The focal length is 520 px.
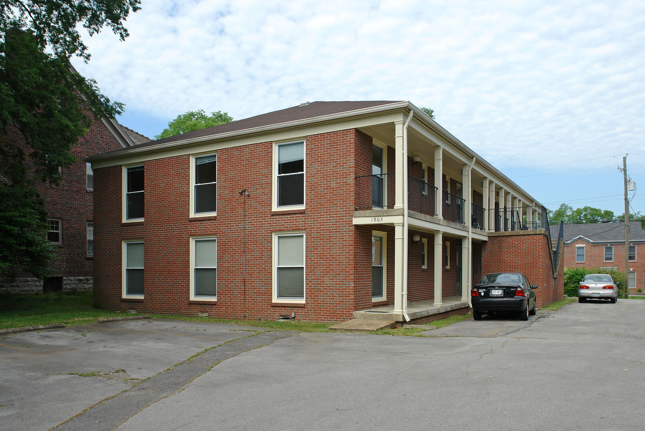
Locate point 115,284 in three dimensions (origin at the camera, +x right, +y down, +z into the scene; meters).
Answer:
(-7.42, 2.48, 18.77)

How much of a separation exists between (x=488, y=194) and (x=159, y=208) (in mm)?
14333

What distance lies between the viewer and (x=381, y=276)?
1608cm

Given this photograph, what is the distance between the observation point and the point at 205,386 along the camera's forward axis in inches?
278

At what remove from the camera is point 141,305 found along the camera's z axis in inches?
714

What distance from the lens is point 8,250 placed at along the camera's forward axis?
1531cm

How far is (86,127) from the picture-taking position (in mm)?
18578

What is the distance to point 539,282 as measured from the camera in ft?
67.8

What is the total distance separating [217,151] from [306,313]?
609cm

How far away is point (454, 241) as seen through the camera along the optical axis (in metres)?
23.1

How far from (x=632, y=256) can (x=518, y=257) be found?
3890 cm

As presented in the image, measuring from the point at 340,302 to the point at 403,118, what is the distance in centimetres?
516

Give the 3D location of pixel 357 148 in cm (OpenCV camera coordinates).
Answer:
(97, -186, 1441)

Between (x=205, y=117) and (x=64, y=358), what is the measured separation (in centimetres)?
3625

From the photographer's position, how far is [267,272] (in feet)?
50.5

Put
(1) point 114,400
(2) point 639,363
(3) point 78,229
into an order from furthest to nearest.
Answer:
(3) point 78,229 > (2) point 639,363 > (1) point 114,400

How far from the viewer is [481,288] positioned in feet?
50.6

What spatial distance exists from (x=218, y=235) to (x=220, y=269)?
106cm

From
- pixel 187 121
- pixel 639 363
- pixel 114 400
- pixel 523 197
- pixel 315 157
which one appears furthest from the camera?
pixel 187 121

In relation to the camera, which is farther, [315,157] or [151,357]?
[315,157]

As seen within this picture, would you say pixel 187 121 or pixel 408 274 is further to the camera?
pixel 187 121

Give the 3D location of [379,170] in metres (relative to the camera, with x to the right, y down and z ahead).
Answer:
(1.81, -1.40, 16.42)

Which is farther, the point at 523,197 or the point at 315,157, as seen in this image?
the point at 523,197
